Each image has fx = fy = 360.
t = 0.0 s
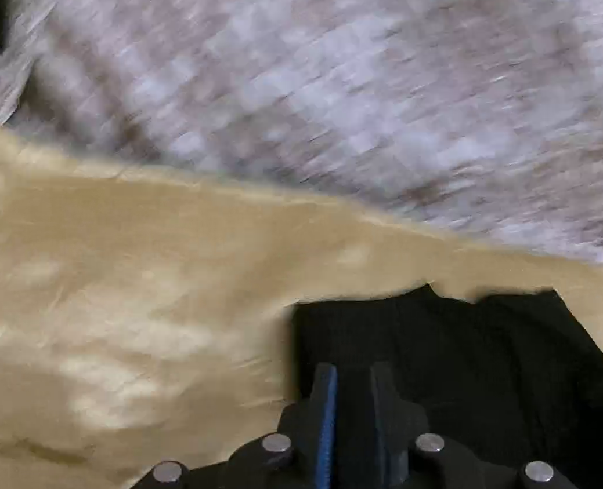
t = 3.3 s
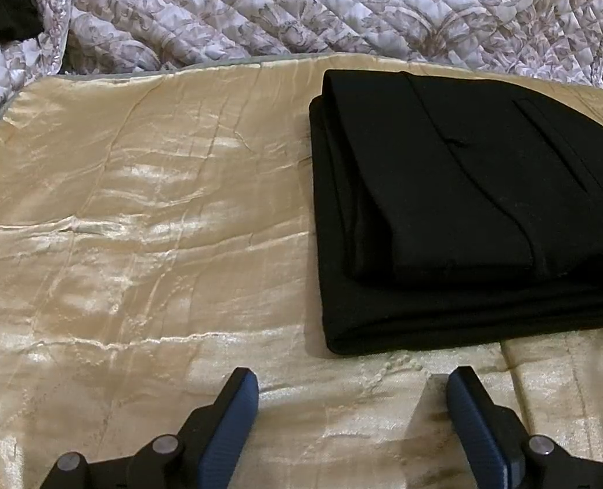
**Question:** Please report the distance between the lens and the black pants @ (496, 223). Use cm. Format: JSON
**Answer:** {"estimate_cm": 11.4}

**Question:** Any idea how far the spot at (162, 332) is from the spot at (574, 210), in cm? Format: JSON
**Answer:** {"estimate_cm": 17.9}

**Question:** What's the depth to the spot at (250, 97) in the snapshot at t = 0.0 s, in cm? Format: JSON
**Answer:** {"estimate_cm": 31.2}

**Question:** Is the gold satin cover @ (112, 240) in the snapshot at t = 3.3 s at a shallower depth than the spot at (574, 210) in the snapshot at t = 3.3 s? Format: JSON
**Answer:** {"estimate": false}

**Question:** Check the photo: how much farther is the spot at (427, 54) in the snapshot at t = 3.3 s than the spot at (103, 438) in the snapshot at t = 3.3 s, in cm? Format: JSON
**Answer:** {"estimate_cm": 27.0}

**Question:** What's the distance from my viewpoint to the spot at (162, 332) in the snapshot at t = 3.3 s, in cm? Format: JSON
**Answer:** {"estimate_cm": 13.8}

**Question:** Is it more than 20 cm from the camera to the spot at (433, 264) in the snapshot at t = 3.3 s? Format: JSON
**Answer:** {"estimate": false}

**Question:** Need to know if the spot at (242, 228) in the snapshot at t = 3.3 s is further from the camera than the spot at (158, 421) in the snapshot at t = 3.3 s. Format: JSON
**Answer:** {"estimate": true}

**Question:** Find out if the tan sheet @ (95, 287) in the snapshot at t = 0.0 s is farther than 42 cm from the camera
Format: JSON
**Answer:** {"estimate": false}

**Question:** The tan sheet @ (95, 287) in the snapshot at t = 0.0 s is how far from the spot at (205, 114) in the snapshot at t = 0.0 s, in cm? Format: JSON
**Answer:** {"estimate_cm": 19.2}

